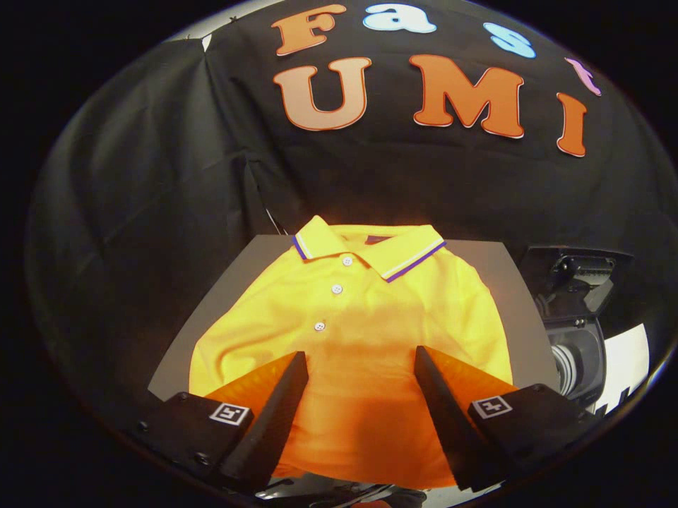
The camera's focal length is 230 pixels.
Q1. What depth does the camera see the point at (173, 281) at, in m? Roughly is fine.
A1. 0.60 meters.

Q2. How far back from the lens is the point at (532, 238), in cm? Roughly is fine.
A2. 69 centimeters.

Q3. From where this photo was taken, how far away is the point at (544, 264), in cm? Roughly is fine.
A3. 72 centimeters.

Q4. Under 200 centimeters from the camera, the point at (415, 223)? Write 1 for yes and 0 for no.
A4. 1

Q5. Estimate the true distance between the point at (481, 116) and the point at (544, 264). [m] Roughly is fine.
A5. 0.79 meters.

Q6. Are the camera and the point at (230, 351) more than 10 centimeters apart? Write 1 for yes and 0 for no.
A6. 1

